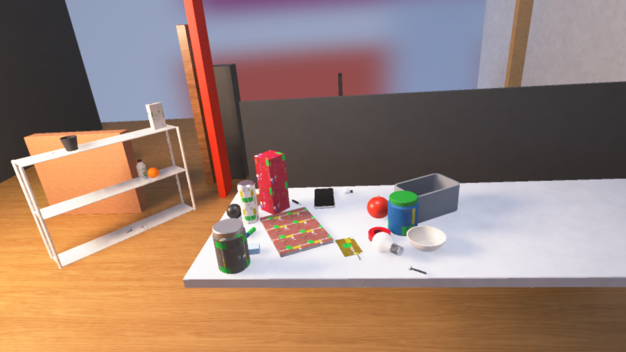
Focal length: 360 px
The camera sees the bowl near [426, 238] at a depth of 99 centimetres.
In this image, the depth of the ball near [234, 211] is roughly 116 centimetres.
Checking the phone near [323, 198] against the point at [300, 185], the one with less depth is the phone near [323, 198].
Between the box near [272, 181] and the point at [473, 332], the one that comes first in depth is the box near [272, 181].
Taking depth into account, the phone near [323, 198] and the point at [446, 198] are 41 centimetres apart.
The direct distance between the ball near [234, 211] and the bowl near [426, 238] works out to 59 centimetres.
